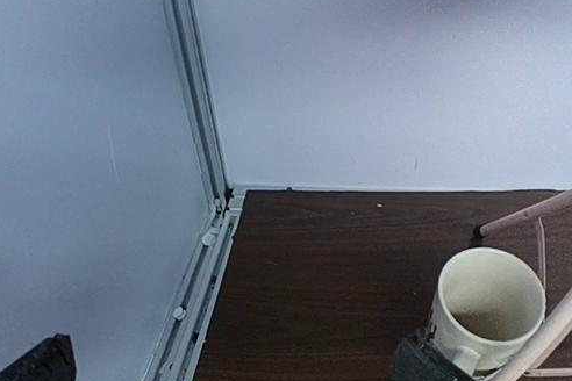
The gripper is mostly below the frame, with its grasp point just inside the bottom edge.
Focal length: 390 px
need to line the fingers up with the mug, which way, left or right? That's right.
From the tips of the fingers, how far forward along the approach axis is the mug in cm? 14.1 cm more.
